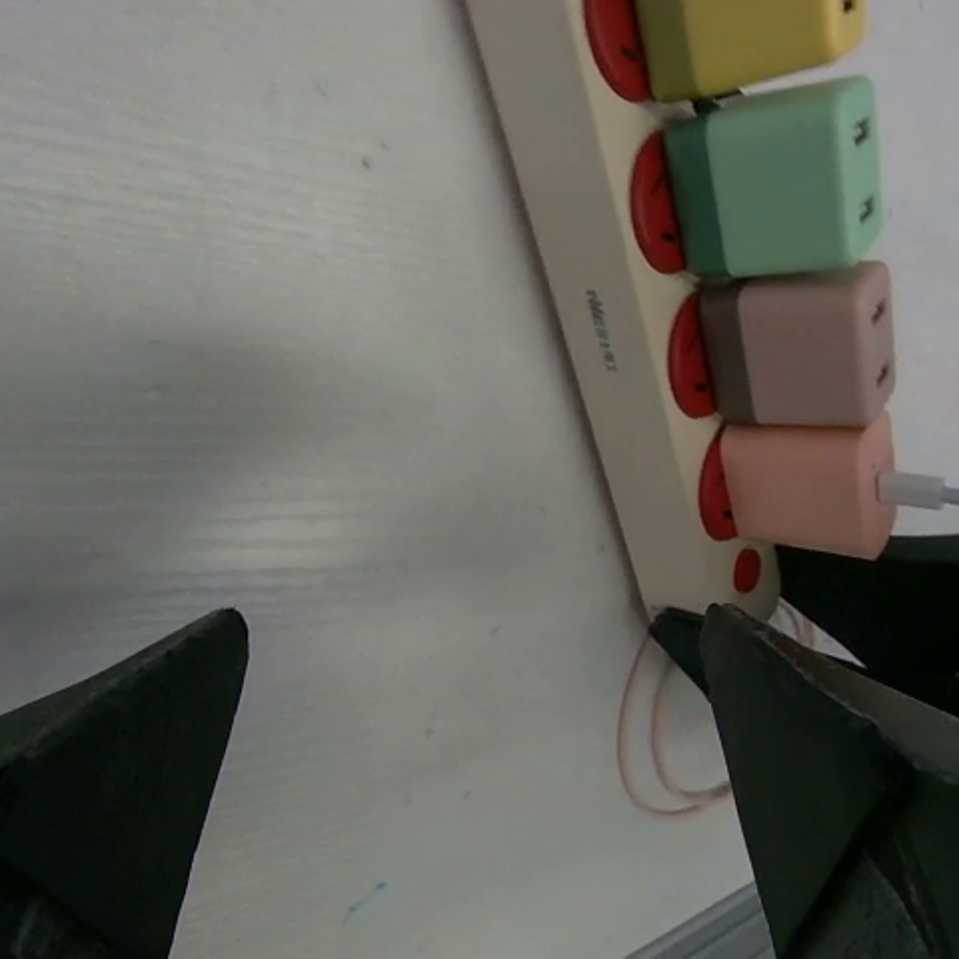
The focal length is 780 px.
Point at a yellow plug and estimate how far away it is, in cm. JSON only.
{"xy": [712, 48], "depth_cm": 17.6}
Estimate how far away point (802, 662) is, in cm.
11.0
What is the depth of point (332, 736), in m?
0.21
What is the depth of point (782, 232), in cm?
18.6
